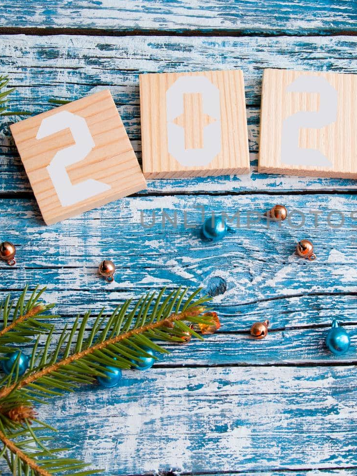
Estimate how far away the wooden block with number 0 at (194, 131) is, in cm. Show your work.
Opposite edges: (140, 126), (247, 126)
True size ≈ 4.6 cm
Apparent size = 247 - 140 = 107 px
Focal length ≈ 1140 px
Depth = focal length * true size / apparent size = 1140 * 4.6 / 107 = 49.0 cm
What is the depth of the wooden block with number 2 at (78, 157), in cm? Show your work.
Opposite edges: (27, 175), (128, 138)
True size ≈ 4.6 cm
Apparent size = sqrt((128 - 27)^2 + (175 - 138)^2) = 108 px
Depth = focal length * true size / apparent size = 1140 * 4.6 / 108 = 48.6 cm
